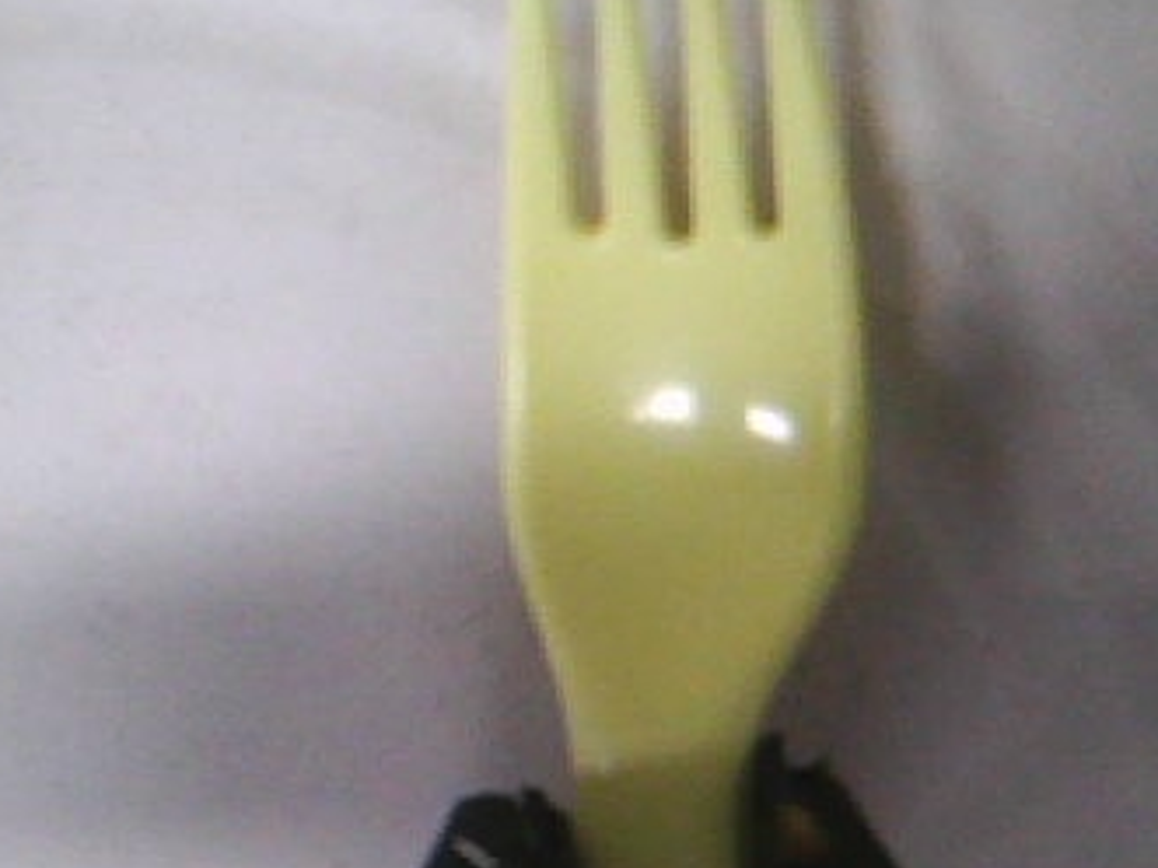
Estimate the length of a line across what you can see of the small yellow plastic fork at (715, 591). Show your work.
Real size: about 2.0 cm
Endpoints: (526, 591), (827, 591)
Size in the image = 827 - 526 = 301 px
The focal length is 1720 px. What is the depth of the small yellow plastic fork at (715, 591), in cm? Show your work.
Distance from the camera = focal length * real size / size in the image = 1720 * 2.0 / 301 = 11.4 cm
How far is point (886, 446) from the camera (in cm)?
12.4
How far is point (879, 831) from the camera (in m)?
0.13
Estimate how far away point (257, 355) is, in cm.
13.0
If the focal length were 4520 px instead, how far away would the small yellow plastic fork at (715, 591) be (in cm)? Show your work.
Distance from the camera = focal length * real size / size in the image = 4520 * 2.0 / 301 = 30.0 cm
